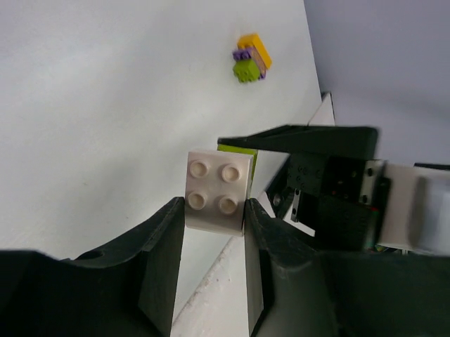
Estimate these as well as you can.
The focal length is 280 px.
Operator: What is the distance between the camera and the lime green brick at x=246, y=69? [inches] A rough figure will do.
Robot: 17 in.
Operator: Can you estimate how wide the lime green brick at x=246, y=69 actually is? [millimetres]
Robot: 41 mm.
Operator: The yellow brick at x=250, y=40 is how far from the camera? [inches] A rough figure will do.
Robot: 17 in.
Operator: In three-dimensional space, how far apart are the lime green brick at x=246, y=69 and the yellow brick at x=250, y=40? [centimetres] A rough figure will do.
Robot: 5 cm.
